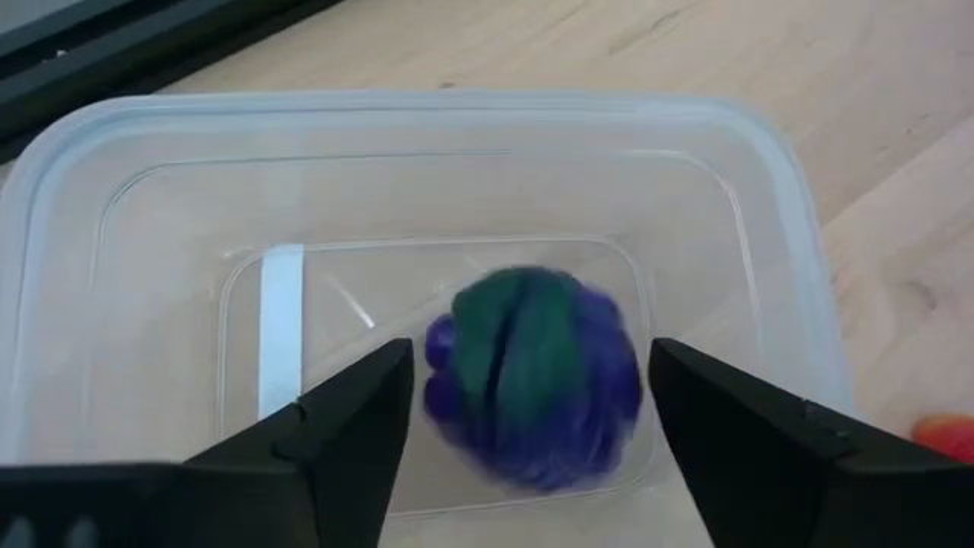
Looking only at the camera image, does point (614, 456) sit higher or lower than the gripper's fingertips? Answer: lower
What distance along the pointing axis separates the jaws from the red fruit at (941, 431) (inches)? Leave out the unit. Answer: 1.4
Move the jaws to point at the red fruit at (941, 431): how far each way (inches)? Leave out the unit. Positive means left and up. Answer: [-5.3, -1.8]
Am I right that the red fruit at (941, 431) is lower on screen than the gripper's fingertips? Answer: yes
